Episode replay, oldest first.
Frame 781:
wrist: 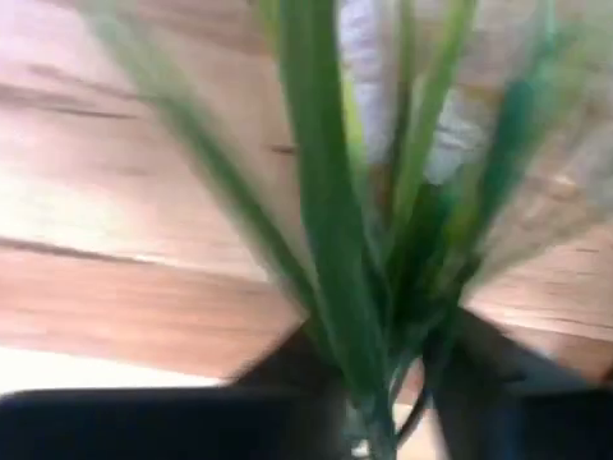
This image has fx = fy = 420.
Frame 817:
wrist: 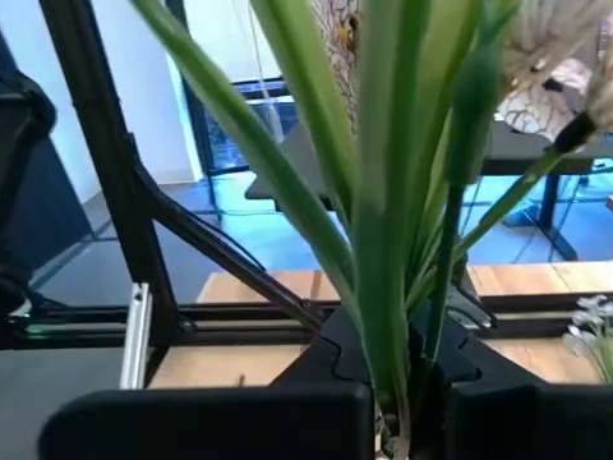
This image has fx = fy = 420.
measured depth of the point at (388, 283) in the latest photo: 72 millimetres
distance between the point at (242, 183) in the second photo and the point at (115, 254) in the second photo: 1045 millimetres
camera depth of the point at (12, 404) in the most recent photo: 1669 millimetres
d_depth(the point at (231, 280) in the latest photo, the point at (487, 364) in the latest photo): 653 millimetres
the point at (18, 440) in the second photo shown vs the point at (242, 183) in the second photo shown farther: the point at (242, 183) in the second photo shown
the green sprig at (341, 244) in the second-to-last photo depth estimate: 91 millimetres
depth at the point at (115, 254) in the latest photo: 2652 millimetres
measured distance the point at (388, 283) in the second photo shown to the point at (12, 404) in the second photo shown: 2054 millimetres
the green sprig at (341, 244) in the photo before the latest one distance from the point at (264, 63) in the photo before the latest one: 40 millimetres
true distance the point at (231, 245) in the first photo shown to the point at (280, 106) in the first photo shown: 38 millimetres
